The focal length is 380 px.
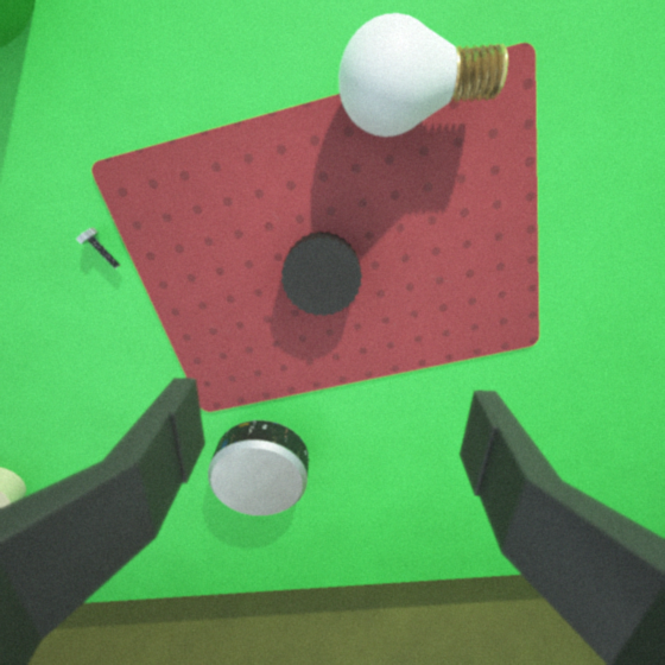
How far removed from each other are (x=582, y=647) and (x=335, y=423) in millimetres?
460

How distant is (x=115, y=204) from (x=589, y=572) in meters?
0.30

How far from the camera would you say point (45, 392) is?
12.83 inches

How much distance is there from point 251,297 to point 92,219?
4.73 inches

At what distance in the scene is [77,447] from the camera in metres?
0.35

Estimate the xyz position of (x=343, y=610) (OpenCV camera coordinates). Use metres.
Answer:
(0.016, 0.394, 0.542)

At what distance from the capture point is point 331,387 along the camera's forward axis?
1.066 feet

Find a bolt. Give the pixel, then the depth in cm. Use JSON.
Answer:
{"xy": [97, 246], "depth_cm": 26.5}

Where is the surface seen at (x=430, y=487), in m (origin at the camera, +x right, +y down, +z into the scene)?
(0.096, 0.151, 0.374)

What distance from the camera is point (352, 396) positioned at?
329mm

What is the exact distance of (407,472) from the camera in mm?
365

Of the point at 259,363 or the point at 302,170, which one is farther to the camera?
the point at 259,363

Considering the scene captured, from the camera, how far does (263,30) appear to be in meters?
0.22

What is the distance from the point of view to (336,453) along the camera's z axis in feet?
1.17

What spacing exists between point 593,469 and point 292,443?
11.31 inches

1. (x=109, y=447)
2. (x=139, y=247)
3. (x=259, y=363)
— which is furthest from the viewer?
(x=109, y=447)

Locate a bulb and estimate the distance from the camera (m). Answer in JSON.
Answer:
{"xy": [412, 74], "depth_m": 0.184}

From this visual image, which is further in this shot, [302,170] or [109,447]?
[109,447]

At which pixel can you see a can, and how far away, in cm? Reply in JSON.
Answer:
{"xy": [259, 468], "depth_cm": 31.6}

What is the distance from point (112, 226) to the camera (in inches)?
10.56

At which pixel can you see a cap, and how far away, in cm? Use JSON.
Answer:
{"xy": [321, 273], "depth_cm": 25.7}
